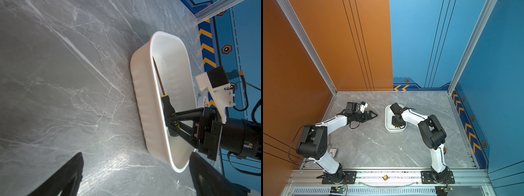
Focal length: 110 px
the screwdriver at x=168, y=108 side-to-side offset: right by 3in
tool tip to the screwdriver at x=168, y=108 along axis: 6in
